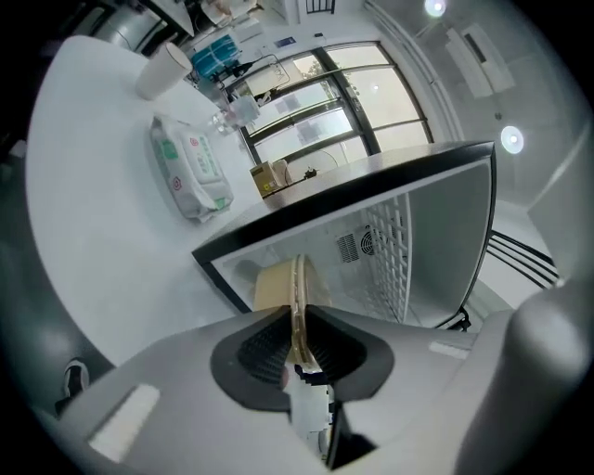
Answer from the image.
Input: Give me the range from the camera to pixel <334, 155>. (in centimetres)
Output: About 282.6 centimetres.
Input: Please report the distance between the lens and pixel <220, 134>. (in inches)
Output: About 14.7 inches.
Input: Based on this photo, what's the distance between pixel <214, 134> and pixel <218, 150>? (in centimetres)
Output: About 7.6 centimetres.
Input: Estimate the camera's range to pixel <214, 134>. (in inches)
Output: About 13.4 inches.
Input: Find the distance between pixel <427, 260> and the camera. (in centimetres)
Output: About 32.0 centimetres.
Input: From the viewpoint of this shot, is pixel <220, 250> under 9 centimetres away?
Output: Nope.
